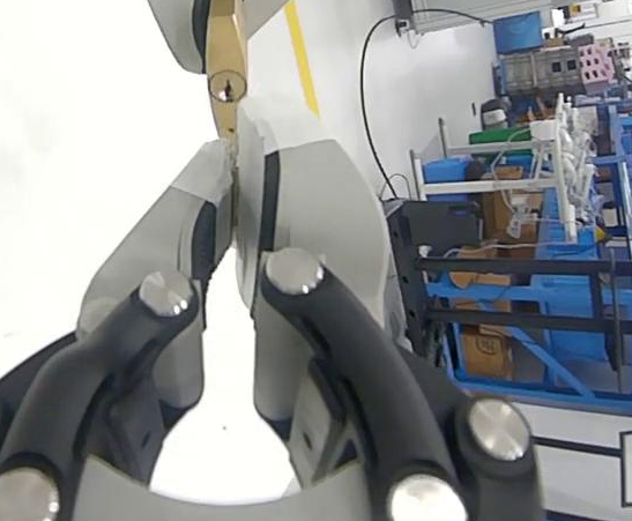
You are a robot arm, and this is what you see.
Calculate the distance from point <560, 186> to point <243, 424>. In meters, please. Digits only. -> 2.81
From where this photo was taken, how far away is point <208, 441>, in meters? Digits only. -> 0.55
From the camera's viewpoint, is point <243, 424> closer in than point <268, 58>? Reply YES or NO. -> YES.
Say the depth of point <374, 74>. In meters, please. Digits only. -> 2.82
